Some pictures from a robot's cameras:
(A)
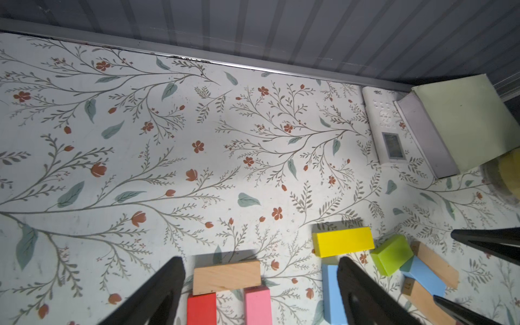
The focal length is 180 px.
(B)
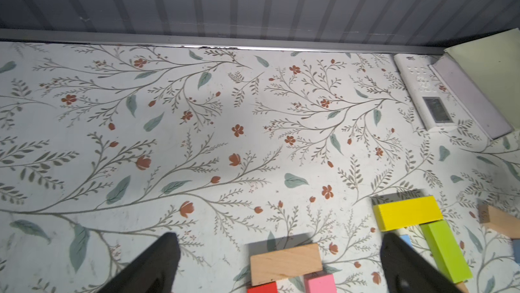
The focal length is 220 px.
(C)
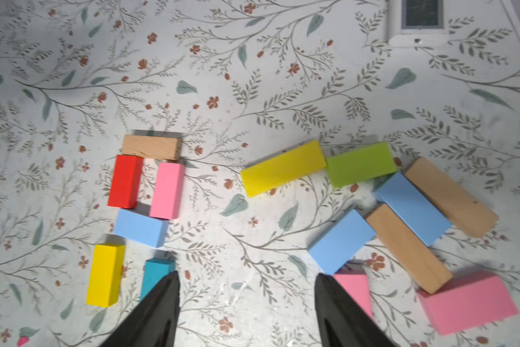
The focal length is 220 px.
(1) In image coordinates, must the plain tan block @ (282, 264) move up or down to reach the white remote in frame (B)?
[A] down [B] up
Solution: B
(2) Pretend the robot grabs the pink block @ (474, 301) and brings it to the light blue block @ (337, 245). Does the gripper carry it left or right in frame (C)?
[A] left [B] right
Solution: A
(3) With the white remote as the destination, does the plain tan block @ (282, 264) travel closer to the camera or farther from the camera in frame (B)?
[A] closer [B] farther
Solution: B
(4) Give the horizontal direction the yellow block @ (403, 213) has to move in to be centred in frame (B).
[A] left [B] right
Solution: A
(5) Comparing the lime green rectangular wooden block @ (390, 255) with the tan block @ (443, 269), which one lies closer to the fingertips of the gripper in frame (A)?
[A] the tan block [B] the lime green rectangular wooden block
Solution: B
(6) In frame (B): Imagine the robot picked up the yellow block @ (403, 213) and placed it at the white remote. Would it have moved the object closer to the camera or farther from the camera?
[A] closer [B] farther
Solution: B
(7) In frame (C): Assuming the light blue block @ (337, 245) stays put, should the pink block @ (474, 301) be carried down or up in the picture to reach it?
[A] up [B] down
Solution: A
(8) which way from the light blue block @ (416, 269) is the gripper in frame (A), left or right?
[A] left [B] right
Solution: A
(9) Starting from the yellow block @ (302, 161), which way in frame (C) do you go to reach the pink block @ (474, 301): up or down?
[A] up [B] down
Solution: B
